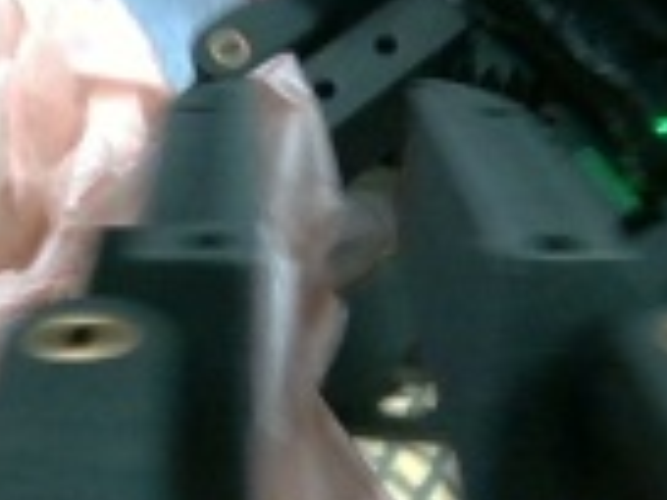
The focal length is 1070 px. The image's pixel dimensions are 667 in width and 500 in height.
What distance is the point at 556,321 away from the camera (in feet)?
0.26

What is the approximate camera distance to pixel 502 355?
0.08m

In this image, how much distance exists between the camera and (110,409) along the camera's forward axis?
70 mm

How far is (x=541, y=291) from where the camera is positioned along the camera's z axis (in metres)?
0.08

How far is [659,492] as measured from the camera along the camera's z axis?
6.7cm

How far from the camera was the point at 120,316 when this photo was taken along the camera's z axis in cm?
7.9

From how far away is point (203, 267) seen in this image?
83mm
